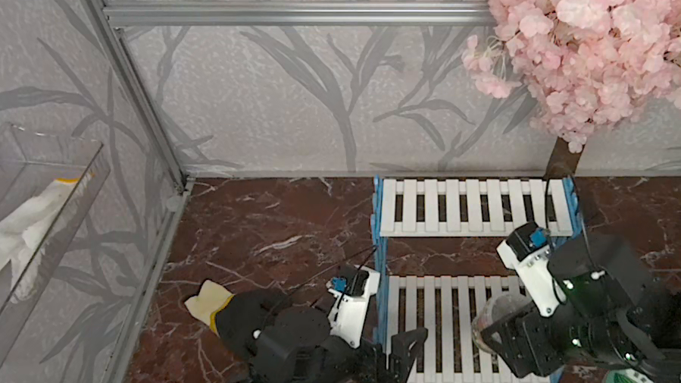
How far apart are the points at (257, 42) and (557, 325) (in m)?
0.778
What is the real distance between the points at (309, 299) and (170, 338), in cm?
24.8
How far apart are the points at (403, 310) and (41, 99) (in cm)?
66.0
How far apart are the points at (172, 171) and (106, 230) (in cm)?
24.7
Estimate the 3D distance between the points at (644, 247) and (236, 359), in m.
0.799
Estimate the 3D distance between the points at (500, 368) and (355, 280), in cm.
39.9
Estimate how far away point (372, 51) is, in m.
1.046
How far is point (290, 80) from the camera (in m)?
1.087
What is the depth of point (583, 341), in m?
0.522
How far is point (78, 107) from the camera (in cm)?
92.9
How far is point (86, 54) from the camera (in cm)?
95.0
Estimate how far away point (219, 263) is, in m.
1.090
